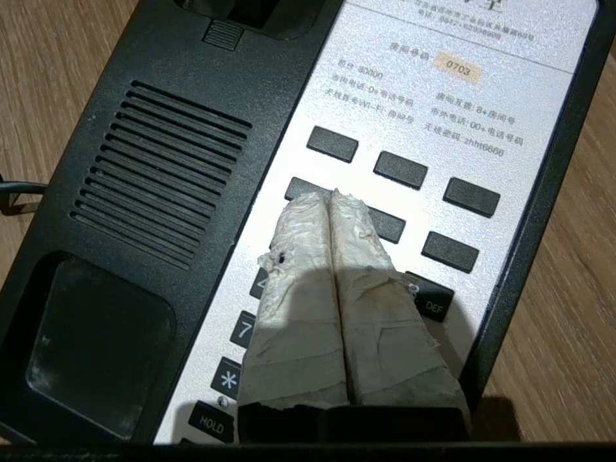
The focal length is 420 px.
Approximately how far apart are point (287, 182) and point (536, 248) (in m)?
0.073

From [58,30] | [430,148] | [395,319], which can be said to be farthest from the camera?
[58,30]

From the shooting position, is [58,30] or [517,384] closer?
[517,384]

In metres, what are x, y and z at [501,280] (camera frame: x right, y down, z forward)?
(0.053, 0.014, 0.120)

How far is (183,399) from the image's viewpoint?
12.6cm

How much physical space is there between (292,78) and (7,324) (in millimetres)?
122

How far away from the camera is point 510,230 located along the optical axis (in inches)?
4.79

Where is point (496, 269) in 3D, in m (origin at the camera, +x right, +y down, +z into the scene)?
(0.052, 0.011, 0.120)

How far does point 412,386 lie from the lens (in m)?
0.072

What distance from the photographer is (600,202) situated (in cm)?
17.9

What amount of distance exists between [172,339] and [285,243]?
0.059m

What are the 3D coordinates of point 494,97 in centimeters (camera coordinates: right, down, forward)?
(5.5, -4.0, 12.9)

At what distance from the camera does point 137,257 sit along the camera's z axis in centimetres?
13.1

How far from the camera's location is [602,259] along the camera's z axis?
173 mm

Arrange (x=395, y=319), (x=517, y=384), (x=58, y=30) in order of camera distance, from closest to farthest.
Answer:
(x=395, y=319) → (x=517, y=384) → (x=58, y=30)

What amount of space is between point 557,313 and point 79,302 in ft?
0.577

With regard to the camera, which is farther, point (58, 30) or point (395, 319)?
point (58, 30)

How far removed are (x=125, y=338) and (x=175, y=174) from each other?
5.7 cm

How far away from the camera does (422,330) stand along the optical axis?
0.081 metres

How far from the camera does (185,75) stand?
0.457 feet

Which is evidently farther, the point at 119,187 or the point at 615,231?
the point at 615,231

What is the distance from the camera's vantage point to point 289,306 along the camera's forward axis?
0.274 feet

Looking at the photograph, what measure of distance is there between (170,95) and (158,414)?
101 millimetres
